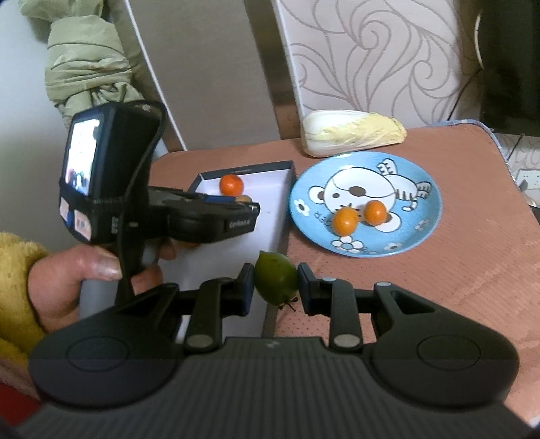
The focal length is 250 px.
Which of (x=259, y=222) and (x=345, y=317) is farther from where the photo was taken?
(x=259, y=222)

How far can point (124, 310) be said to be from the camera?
0.213ft

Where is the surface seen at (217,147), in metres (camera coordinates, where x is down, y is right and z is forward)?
(-0.162, -0.153, 0.655)

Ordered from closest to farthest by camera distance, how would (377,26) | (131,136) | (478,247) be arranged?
(131,136)
(478,247)
(377,26)

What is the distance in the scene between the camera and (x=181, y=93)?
0.556 meters

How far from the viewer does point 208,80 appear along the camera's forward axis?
52.6cm

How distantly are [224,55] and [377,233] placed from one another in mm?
479

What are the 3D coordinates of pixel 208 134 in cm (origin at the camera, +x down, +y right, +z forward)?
(-19.3, -17.2, 63.2)

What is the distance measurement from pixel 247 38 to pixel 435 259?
52.5cm

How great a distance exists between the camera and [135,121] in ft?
0.358

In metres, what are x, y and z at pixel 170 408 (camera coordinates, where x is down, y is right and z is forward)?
(0.036, -0.019, 0.032)

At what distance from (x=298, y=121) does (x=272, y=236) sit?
33.2 centimetres

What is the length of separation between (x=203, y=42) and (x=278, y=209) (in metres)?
0.417

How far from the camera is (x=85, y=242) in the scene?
10.7cm

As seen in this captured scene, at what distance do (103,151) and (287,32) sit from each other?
0.531 m

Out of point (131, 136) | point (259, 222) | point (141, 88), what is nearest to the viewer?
point (131, 136)

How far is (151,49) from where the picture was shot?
0.476 meters

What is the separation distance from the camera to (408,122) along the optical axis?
0.558 meters

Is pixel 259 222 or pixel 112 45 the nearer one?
pixel 259 222

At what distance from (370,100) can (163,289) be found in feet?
2.015

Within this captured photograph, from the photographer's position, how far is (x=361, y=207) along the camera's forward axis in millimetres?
336

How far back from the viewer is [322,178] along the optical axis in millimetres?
383

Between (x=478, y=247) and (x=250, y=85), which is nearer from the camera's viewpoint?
(x=478, y=247)
